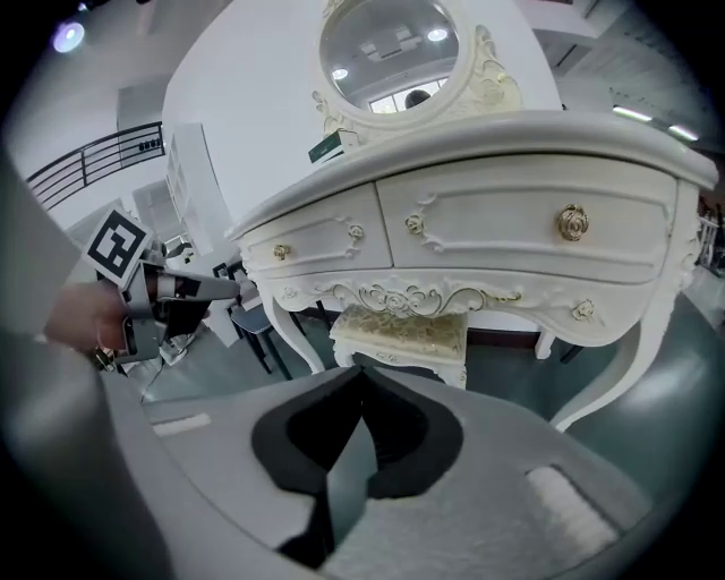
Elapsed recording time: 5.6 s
Is the stool seen at 402,334 less than 30 in out from the lens? Format: JSON
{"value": true}
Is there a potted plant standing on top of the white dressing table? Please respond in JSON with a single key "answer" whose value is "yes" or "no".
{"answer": "no"}
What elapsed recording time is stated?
5.6 s
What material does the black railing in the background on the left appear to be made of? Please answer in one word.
Metal
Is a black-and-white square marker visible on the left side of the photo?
Yes, it is visible.
